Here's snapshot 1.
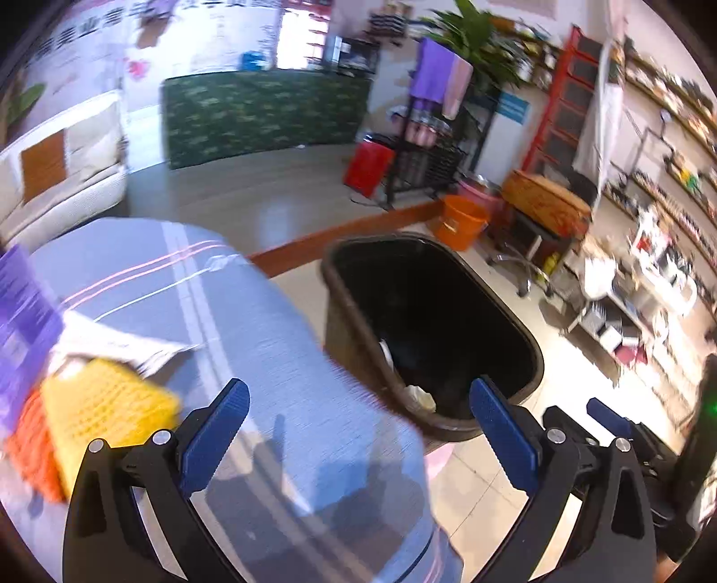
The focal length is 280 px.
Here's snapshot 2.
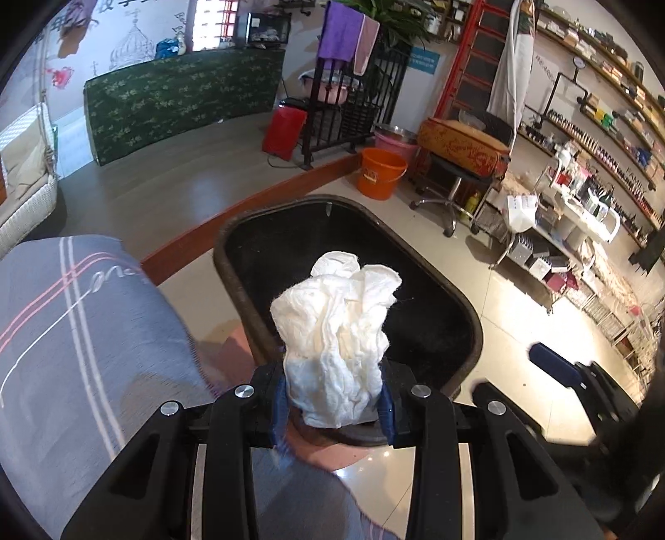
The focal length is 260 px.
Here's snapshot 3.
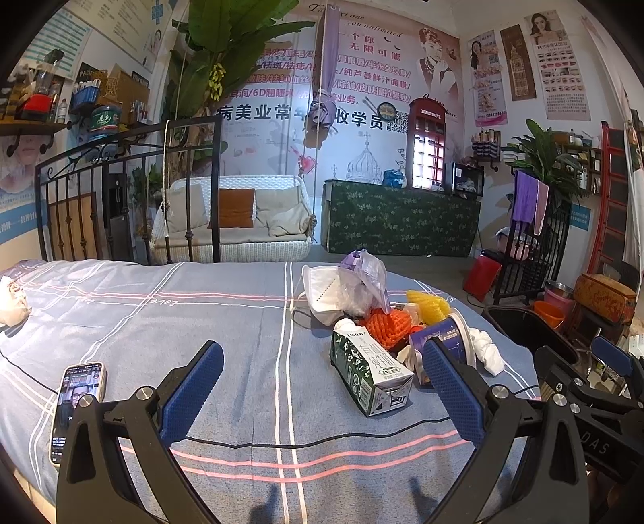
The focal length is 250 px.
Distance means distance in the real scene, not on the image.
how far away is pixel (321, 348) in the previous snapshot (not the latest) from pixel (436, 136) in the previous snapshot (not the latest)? roughly 4.6ft
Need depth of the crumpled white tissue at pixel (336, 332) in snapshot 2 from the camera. roughly 0.3ft
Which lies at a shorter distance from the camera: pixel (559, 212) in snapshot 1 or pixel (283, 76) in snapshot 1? pixel (559, 212) in snapshot 1
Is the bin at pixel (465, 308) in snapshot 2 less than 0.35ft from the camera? no
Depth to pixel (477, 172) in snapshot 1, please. roughly 6.0ft
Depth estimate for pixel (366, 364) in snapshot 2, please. roughly 0.3ft
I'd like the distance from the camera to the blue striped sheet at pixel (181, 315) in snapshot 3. roughly 1.1ft
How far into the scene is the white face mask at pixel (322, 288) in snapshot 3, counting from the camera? roughly 1.1ft
